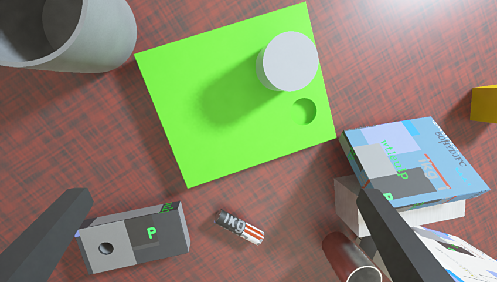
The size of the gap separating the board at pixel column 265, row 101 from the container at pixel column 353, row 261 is 10.4 cm.
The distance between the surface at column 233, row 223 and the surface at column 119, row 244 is 10.2 cm.
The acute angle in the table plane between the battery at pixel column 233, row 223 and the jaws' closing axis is 33 deg.
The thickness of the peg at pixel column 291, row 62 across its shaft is 4.0 cm.
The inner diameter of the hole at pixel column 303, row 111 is 2.4 cm.
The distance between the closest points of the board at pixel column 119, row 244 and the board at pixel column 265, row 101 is 2.0 cm.
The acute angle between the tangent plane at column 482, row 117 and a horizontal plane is 90 deg.
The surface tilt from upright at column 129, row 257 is 90 deg.
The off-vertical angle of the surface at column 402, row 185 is 42 deg.
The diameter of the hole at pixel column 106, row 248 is 1.3 cm.
